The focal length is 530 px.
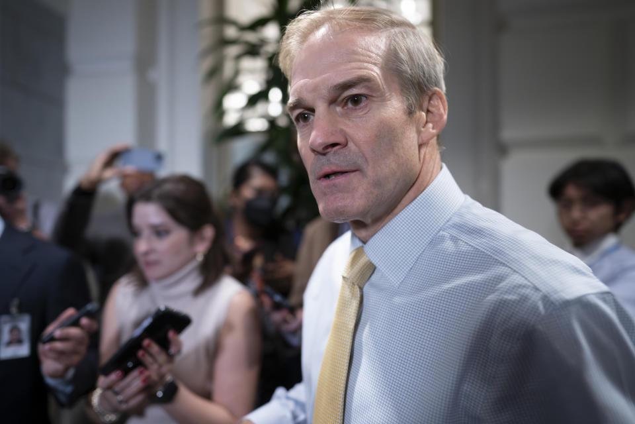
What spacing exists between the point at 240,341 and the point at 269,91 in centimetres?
170

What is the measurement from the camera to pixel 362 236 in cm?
101

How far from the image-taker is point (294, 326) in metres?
1.79

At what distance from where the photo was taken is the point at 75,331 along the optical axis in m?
1.41

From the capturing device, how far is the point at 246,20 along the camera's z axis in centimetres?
422

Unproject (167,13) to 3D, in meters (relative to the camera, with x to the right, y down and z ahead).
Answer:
(-1.07, -1.41, 3.79)

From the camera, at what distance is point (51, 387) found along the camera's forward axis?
5.05 feet

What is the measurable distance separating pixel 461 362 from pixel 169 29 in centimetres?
361

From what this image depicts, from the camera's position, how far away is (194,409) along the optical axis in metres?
1.46

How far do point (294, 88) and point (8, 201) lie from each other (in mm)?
1786

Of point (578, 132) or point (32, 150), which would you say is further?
point (32, 150)

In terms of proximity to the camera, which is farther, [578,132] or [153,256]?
[578,132]

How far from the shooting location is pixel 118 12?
145 inches

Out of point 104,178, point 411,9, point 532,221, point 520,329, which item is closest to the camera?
point 520,329

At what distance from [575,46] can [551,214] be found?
0.95 m

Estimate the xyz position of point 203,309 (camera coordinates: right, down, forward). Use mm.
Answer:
(-370, 316, 1723)

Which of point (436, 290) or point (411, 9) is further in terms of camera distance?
point (411, 9)

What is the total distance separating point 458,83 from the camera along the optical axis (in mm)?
3172

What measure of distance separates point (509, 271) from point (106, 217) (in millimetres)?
2377

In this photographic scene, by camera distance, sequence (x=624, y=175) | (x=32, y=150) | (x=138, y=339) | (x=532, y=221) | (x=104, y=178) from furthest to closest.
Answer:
(x=32, y=150), (x=532, y=221), (x=104, y=178), (x=624, y=175), (x=138, y=339)

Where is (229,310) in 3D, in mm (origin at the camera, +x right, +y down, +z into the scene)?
(-284, 316, 1709)

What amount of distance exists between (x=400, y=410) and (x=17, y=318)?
122 centimetres

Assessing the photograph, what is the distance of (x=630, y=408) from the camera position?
0.68 meters
